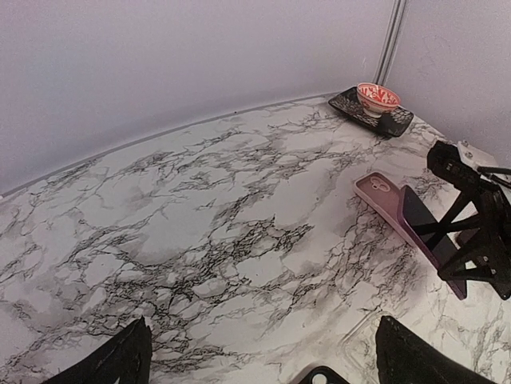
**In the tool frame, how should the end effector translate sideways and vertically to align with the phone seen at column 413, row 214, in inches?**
right 6.6; down 1.6

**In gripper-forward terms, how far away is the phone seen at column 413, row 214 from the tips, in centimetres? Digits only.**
17.2

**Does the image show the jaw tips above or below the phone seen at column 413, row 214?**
below

